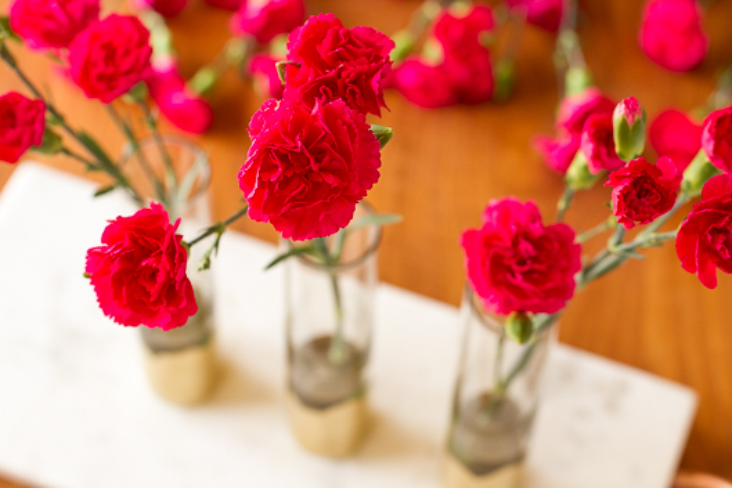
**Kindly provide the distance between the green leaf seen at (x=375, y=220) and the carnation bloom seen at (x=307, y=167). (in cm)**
17.1 cm.

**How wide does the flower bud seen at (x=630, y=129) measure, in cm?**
1.4 cm.

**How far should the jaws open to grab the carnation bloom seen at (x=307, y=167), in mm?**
54 mm.

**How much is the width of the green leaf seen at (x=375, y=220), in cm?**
0.5 cm.

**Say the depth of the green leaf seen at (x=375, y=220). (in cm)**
64.8 cm.

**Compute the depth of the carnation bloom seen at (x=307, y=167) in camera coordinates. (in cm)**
48.0 cm.

